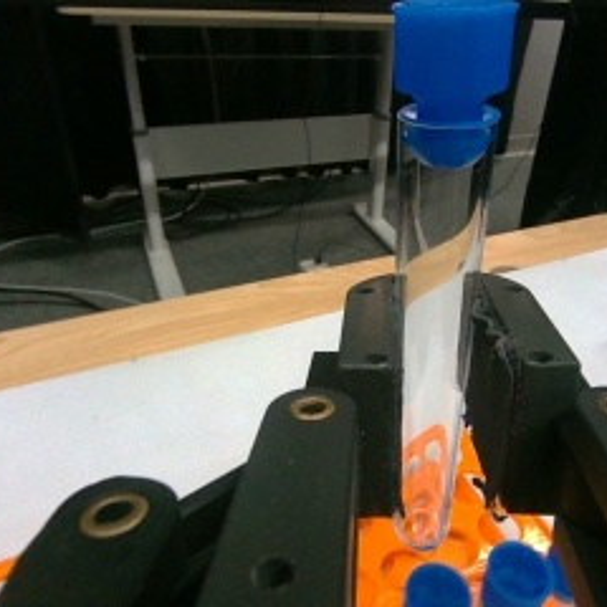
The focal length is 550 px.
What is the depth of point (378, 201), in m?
1.925
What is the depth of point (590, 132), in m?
1.396
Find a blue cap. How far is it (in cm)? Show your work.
Location: (514, 570)
Opposite edges: (486, 574), (550, 574)
Size in pixels = 550 − 486 = 64 px
Actual size ≈ 1.6 cm
Distance from the camera = focal length × actual size / size in pixels = 550 × 1.6 / 64 = 13.8 cm
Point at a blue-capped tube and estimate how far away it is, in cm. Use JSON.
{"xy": [451, 34], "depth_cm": 5.7}
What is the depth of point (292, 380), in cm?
36.5
